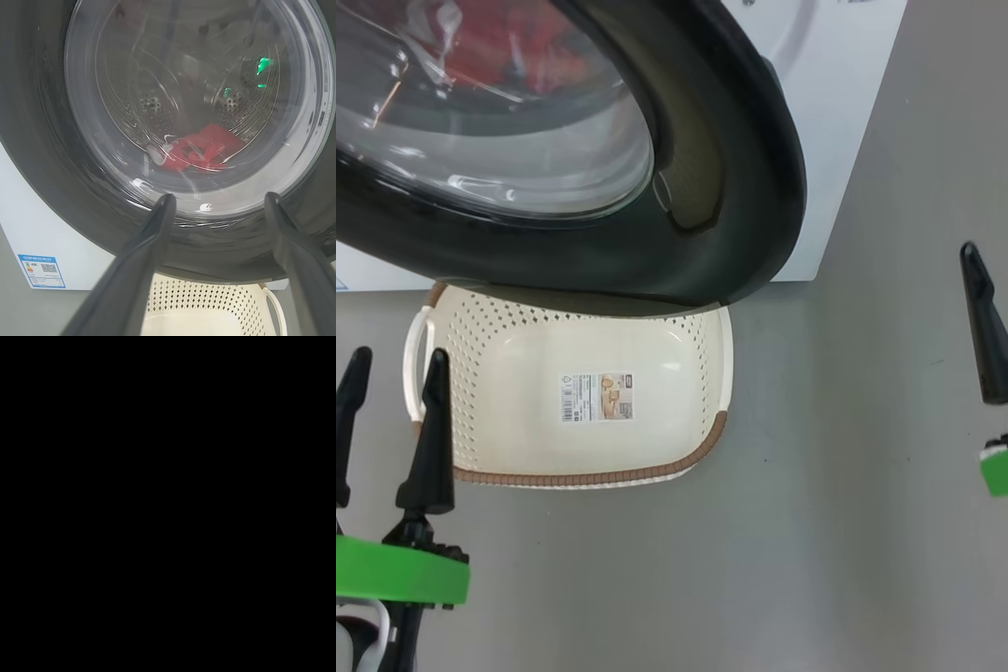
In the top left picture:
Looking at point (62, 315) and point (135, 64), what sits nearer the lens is point (135, 64).
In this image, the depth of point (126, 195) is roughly 15 in.
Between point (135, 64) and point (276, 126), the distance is 9 in.
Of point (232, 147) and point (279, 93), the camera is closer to point (279, 93).
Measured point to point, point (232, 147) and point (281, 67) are 6 in apart.
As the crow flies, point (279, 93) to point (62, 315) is 25 in.
